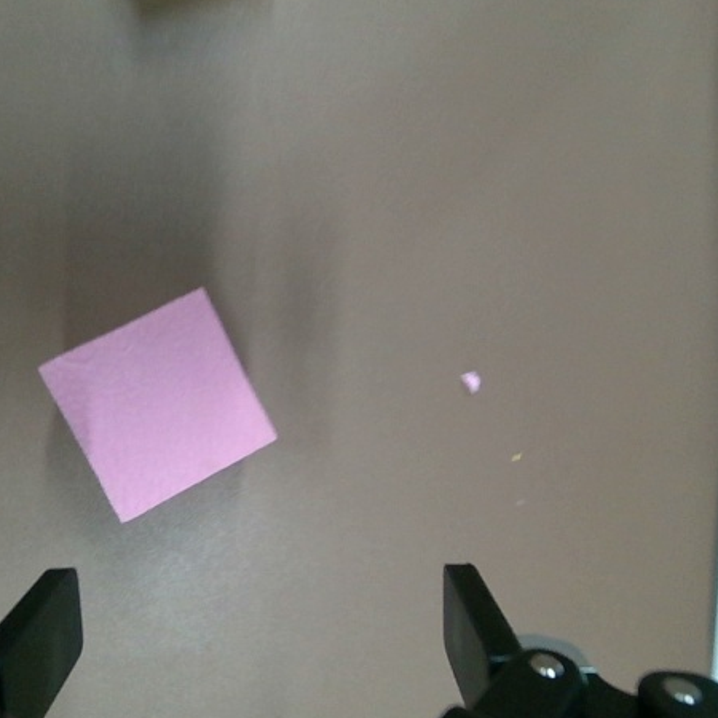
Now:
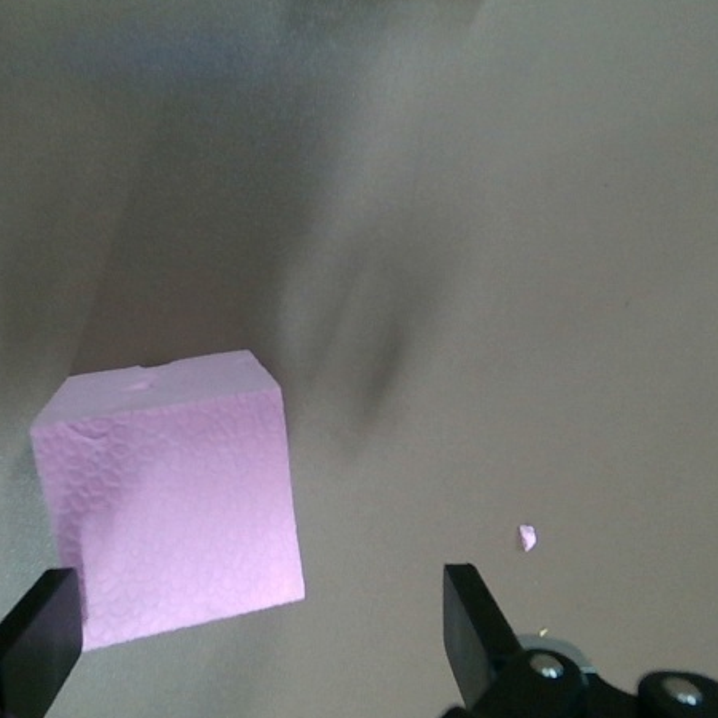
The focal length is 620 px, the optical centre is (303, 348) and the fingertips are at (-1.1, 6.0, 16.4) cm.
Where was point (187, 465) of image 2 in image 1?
[156, 363]
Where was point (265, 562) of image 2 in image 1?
[238, 420]
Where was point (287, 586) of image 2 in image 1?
[261, 433]
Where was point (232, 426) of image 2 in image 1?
[178, 325]
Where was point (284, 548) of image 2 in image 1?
[249, 405]
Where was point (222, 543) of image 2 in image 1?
[201, 413]
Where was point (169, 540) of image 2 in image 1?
[163, 421]
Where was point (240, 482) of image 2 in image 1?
[198, 365]
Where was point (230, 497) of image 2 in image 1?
[195, 378]
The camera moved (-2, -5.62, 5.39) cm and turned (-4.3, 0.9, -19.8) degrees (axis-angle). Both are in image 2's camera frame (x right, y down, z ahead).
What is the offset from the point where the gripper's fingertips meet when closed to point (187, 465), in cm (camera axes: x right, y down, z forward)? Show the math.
Match in image 1: (156, 363)
Lens distortion: small
Without the rotation = (156, 363) rotated by (4.3, -0.9, 19.8) degrees = (157, 265)
Disparity in y = 265 - 465 = -200 px
Pixels from centre = 265 - 348 = -83 px
Depth = (focal length * move down - pixels from centre * move ahead) / disparity = (620 * (-5.62) - (-83) * 5.39) / (-200) = (-3484.4 - (-447.37)) / (-200) = -3037.03 / (-200) = 15.2 cm
Right of the camera = (x - centre x) * depth / focal length = (187 - 303) * 15.2 / 620 = -2.8 cm
Down from the camera = (y - centre y) * depth / focal length = (465 - 348) * 15.2 / 620 = 2.9 cm
From the fingertips = (right, down, depth) - fingertips = (-2.8, 2.9, 15.2) - (-1.1, 6.0, 16.4) = (-1.7, -3.1, -1.2) cm
Between the fingers? no
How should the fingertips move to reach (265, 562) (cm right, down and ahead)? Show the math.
Match in image 1: (238, 420)
Lens distortion: small
Without the rotation = (238, 420) rotated by (4.3, -0.9, 19.8) degrees = (216, 346)
Disparity in y = 346 - 562 = -216 px
Pixels from centre = 346 - 348 = -2 px
Depth = (focal length * move down - pixels from centre * move ahead) / disparity = (620 * (-5.62) - (-2) * 5.39) / (-216) = (-3484.4 - (-10.78)) / (-216) = -3473.62 / (-216) = 16.1 cm
Right of the camera = (x - centre x) * depth / focal length = (265 - 303) * 16.1 / 620 = -1.0 cm
Down from the camera = (y - centre y) * depth / focal length = (562 - 348) * 16.1 / 620 = 5.6 cm
From the fingertips = (right, down, depth) - fingertips = (-1.0, 5.6, 16.1) - (-1.1, 6.0, 16.4) = (0.1, -0.4, -0.3) cm
Between the fingers? yes
